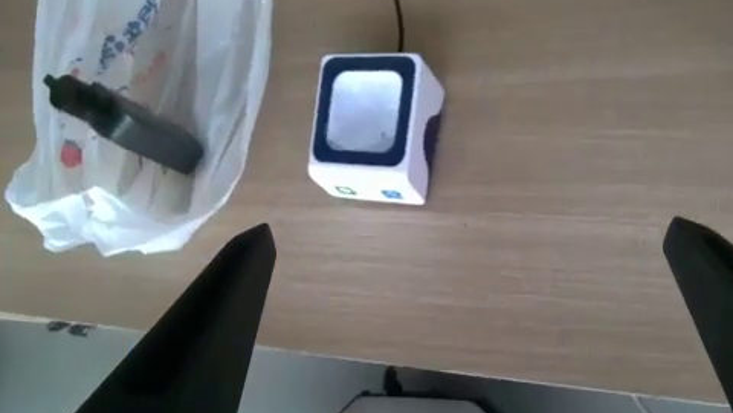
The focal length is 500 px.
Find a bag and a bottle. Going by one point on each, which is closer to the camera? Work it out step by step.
Bag: pixel (171, 45), depth ~ 53.1 cm
Bottle: pixel (119, 120), depth ~ 43.8 cm
Depths: 43.8 < 53.1
Answer: bottle
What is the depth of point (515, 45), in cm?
44.1
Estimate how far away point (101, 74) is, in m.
0.473
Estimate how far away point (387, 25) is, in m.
0.485
